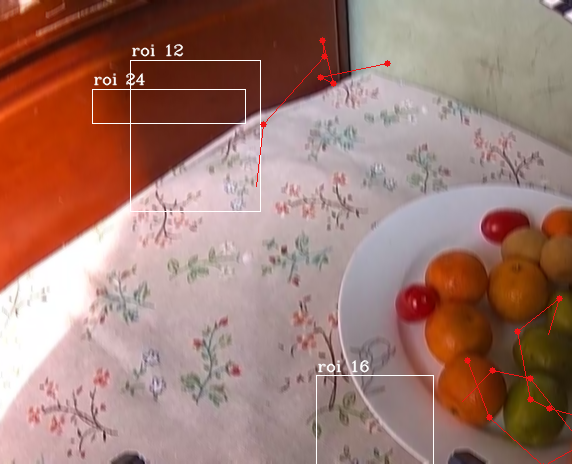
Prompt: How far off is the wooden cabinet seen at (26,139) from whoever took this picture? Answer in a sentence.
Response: From where the picture was taken, the wooden cabinet seen at (26,139) is about 302 millimeters away.

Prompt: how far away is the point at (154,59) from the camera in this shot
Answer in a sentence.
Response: The point at (154,59) is at a depth of 342 millimeters.

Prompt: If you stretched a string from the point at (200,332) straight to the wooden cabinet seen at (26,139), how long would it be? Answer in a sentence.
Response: The point at (200,332) and the wooden cabinet seen at (26,139) sit about 176 millimeters from each other.

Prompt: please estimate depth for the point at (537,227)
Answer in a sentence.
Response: Relative to the camera, the point at (537,227) sits at a depth of 261 millimeters.

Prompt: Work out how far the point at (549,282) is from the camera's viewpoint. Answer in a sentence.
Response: Along the camera's viewing axis, the point at (549,282) is 237 millimeters out.

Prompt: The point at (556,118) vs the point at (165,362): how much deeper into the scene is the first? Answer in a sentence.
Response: The additional distance from the camera to the point at (556,118), beyond the point at (165,362), is 86 millimeters.

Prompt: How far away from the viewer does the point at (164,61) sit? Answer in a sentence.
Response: The distance from the camera to the point at (164,61) comes out to 348 millimeters.

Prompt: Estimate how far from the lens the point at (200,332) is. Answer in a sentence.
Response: The z-distance from the camera to the point at (200,332) is 273 millimeters.

